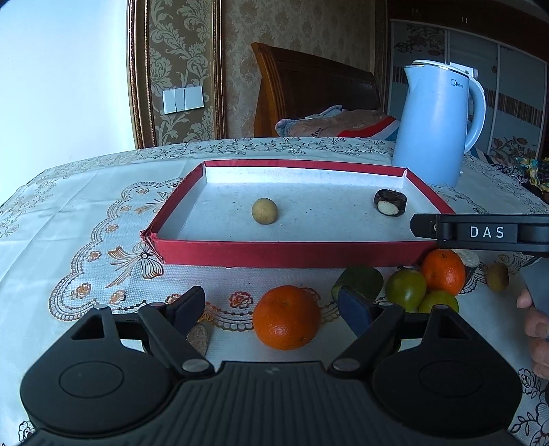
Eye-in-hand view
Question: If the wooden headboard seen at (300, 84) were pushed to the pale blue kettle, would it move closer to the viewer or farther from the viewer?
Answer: closer

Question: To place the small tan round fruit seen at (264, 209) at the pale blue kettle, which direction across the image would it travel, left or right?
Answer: right

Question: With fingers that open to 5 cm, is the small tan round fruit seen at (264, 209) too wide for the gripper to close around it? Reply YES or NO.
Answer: NO

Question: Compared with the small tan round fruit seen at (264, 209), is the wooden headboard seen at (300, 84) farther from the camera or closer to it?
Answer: farther

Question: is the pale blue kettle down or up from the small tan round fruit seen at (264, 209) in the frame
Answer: up

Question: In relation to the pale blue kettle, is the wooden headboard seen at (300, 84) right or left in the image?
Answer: left

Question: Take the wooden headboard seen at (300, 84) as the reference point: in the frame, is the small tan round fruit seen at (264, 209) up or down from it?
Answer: down

